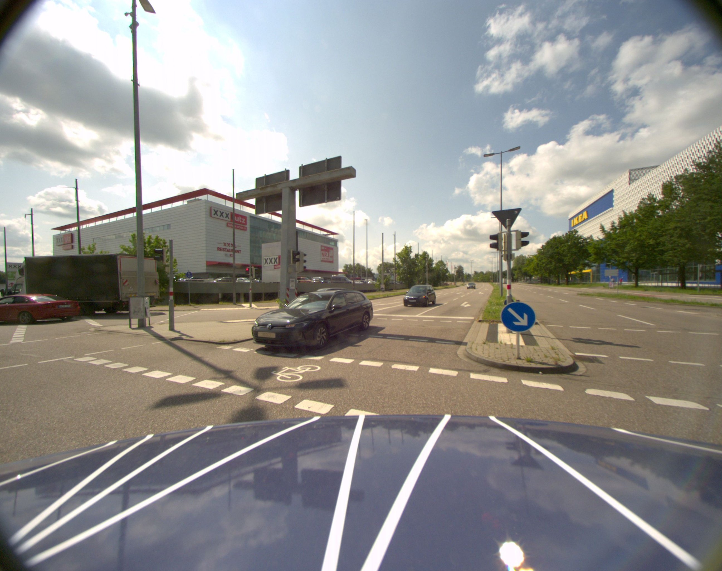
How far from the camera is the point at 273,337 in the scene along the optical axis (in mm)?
5961

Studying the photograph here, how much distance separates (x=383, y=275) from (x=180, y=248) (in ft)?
238

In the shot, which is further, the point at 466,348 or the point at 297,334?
the point at 466,348

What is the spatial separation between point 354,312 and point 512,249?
5.42m

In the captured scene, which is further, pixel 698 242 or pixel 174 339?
pixel 698 242

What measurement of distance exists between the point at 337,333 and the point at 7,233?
205 feet

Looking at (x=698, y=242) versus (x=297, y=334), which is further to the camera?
(x=698, y=242)

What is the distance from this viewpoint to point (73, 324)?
42.0ft

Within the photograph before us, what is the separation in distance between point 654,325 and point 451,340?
32.4 feet

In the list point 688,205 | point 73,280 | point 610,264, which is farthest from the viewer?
point 610,264

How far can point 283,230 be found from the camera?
10408mm

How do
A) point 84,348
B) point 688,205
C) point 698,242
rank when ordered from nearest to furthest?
point 84,348
point 698,242
point 688,205

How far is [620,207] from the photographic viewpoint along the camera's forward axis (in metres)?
76.1

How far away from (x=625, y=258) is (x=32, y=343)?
66.8 m

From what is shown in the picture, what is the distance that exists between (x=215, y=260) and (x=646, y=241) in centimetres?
9633

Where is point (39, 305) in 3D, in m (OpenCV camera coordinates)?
(-15.43, 0.84, 12.12)

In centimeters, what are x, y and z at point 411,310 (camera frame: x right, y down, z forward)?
(350, 155, 1800)

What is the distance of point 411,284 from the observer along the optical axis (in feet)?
191

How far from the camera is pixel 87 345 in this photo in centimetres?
820

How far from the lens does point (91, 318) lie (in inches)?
611

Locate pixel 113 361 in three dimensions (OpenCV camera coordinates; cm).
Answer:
(-616, 181, 627)

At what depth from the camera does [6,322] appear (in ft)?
39.0

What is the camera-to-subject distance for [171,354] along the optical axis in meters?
6.93
